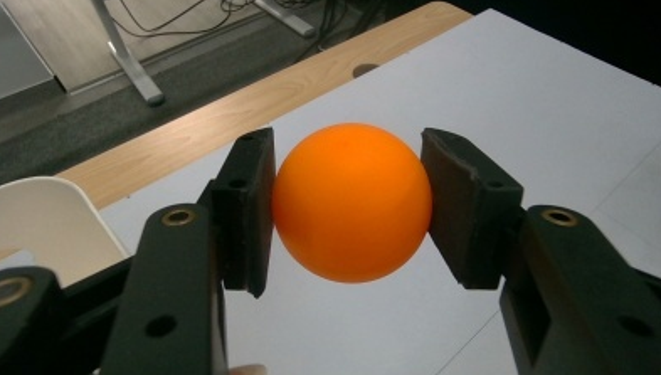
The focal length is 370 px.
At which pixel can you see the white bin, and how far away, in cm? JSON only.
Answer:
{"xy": [27, 211], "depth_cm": 19.3}

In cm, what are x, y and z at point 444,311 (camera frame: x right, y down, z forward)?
(9.2, 10.0, 29.4)

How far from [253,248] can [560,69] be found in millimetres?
558

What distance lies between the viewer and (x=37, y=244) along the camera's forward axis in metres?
0.208

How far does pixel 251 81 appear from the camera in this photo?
1.585 meters

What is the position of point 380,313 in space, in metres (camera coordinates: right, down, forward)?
(0.040, 0.101, 0.292)

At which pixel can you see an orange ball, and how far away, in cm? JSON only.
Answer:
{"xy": [352, 200], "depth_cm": 9.5}

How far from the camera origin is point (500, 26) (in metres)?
0.565

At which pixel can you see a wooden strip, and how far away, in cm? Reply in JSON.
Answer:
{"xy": [246, 106], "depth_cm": 47.8}

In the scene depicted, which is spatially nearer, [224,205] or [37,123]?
[224,205]

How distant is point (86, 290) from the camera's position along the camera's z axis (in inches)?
2.77

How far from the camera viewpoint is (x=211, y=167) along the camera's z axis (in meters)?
0.384

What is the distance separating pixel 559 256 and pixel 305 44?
1862 mm

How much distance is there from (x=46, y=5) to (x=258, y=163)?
2.655m

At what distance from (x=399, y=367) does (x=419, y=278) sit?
0.075 meters

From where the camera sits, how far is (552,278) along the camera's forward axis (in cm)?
6.4

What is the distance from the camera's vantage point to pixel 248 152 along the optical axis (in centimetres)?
9.9

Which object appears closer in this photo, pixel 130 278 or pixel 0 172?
pixel 130 278

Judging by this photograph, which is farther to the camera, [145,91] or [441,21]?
[145,91]

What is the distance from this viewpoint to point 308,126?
425 mm
